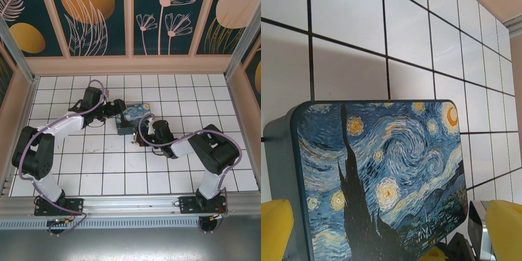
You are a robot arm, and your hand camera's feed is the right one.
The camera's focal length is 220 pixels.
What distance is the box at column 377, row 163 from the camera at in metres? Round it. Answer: 0.15 meters
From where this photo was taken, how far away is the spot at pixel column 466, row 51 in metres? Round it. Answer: 0.43 meters
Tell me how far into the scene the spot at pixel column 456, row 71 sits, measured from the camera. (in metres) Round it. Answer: 0.39 meters
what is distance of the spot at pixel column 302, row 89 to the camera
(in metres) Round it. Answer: 0.19 meters
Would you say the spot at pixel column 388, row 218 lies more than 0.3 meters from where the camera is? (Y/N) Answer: N
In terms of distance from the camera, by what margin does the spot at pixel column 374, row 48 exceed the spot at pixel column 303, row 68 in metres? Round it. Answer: 0.06 meters
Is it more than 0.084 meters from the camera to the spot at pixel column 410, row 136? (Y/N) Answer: Y
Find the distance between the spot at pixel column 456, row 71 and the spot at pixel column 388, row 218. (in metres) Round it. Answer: 0.32 meters
